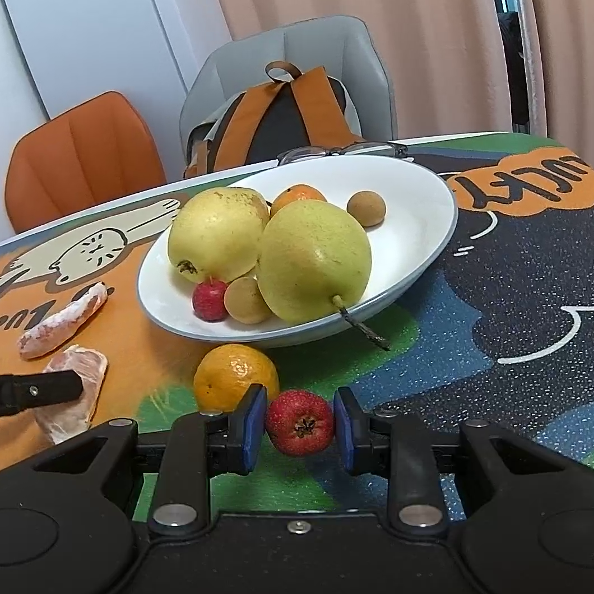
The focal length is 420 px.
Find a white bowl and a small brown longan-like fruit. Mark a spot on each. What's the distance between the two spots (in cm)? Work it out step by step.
White bowl: pixel (422, 208), depth ≈ 25.5 cm
Small brown longan-like fruit: pixel (366, 206), depth ≈ 28.1 cm
Offset in the image plane ≈ 3.3 cm
Depth offset = 28.1 − 25.5 = 2.6 cm
Straight-line distance = √(offset in the image plane² + depth offset²) = √(3.3² + 2.6²) = 4.2 cm
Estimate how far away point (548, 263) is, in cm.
22.2
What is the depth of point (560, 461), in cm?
6.7
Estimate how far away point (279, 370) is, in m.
0.217
